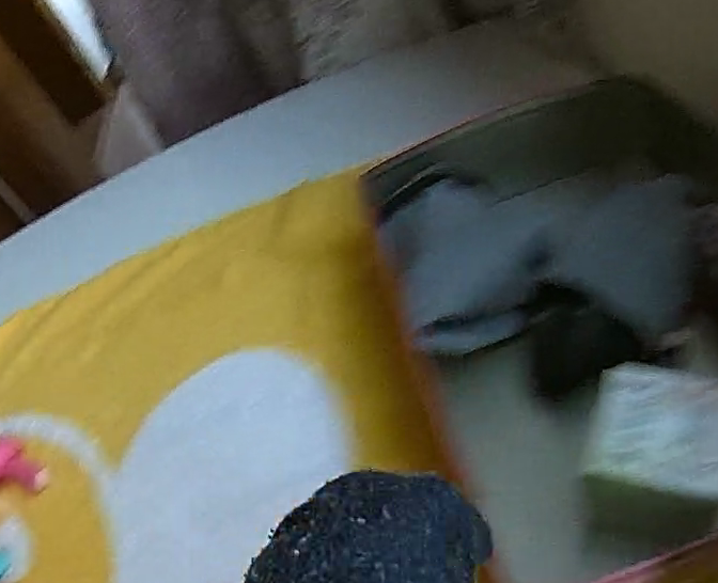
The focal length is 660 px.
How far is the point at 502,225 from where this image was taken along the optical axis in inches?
11.41

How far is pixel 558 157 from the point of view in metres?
0.36

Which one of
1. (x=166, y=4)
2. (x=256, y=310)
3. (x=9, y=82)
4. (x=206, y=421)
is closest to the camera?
(x=206, y=421)

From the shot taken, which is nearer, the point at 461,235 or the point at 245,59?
the point at 461,235

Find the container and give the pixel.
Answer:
(447, 396)

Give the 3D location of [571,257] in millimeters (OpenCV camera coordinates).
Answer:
(89, -17, 270)

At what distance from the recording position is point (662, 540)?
0.20 m

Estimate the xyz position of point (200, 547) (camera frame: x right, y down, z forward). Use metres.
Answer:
(-0.075, 0.118, 0.285)

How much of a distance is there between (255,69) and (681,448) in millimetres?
608

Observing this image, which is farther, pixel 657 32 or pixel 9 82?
pixel 9 82

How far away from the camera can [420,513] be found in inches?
4.43

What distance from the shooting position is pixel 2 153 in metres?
1.49

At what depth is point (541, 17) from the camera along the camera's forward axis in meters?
0.45

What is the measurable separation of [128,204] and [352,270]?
0.28m

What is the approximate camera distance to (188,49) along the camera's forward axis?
0.63 meters

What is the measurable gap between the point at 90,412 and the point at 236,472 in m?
0.13

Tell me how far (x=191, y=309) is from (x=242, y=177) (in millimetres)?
141

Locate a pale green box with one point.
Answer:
[666, 450]

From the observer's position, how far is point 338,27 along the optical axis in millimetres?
545
